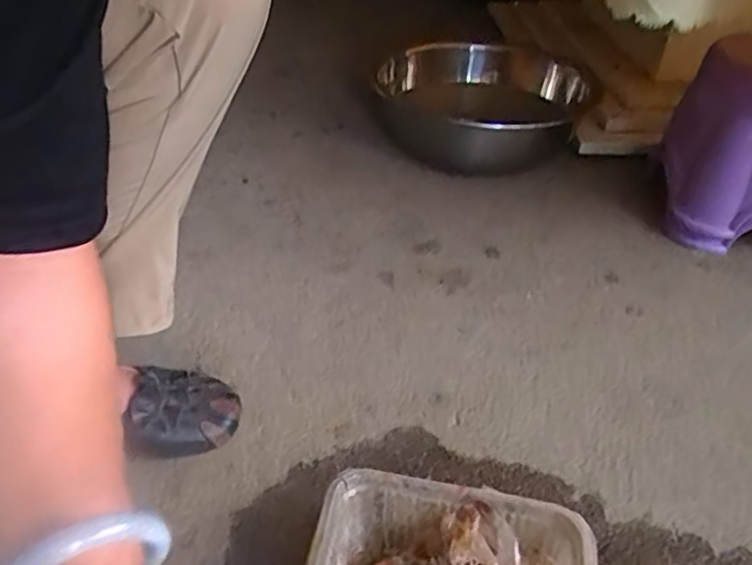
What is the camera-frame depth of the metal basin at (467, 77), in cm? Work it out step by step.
Edge pixels: (374, 90), (599, 90)
Real size across the line of sight ≈ 37.9 cm
Size in the image = 599 - 374 = 225 px
Focal length ≈ 640 px
Depth = focal length * real size / size in the image = 640 * 37.9 / 225 = 107.8 cm
